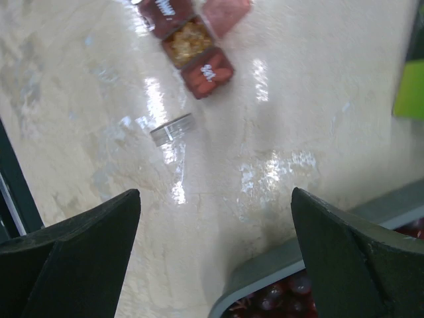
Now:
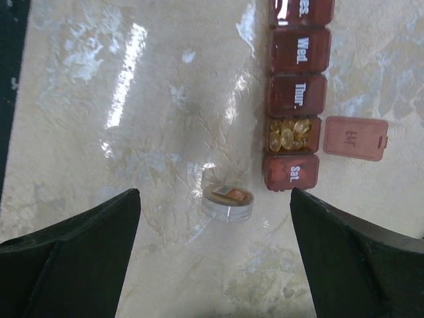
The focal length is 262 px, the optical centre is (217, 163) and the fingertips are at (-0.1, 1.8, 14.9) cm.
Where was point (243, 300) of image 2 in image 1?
[262, 219]
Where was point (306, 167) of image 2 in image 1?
[215, 61]
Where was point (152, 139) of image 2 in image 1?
[102, 117]
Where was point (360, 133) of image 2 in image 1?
out of view
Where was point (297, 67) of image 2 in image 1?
out of view
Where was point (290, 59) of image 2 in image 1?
out of view
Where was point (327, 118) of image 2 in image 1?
[202, 9]
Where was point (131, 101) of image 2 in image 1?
[72, 98]
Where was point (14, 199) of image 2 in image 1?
[48, 213]
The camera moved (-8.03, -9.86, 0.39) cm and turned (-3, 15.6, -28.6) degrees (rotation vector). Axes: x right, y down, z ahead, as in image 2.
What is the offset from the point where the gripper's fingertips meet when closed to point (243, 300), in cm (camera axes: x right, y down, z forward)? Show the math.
Match in image 1: (262, 219)
Lens distortion: small
With the camera's turn undone = (262, 219) rotated by (3, -15.6, 28.6) degrees = (164, 203)
Disparity in y = 203 - 300 = -97 px
Pixels from centre = 203 - 163 = 40 px
Depth = (focal length * move down - pixels from centre * move ahead) / disparity = (262 * (-9.86) - 40 * 0.39) / (-97) = (-2583.32 - 15.6) / (-97) = -2598.92 / (-97) = 26.8 cm
Right of the camera ~ 2.7 cm
Down from the camera ~ 14.2 cm
From the fingertips = (right, down, depth) - fingertips = (2.7, 14.2, 26.8) - (-0.1, 1.8, 14.9) = (2.8, 12.4, 11.9) cm
If I closed now, would that point be between the fingertips? no
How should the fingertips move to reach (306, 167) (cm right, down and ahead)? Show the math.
Match in image 1: (215, 61)
Lens distortion: small
With the camera's turn undone = (215, 61) rotated by (3, -15.6, 28.6) degrees = (199, 38)
Disparity in y = 38 - 167 = -129 px
Pixels from centre = 38 - 163 = -125 px
Depth = (focal length * move down - pixels from centre * move ahead) / disparity = (262 * (-9.86) - (-125) * 0.39) / (-129) = (-2583.32 - (-48.75)) / (-129) = -2534.57 / (-129) = 19.6 cm
Right of the camera = (x - centre x) * depth / focal length = (306 - 217) * 19.6 / 262 = 6.7 cm
Down from the camera = (y - centre y) * depth / focal length = (167 - 163) * 19.6 / 262 = 0.3 cm
From the fingertips = (right, down, depth) - fingertips = (6.7, 0.3, 19.6) - (-0.1, 1.8, 14.9) = (6.8, -1.5, 4.7) cm
If I closed now, would that point be between the fingertips? no
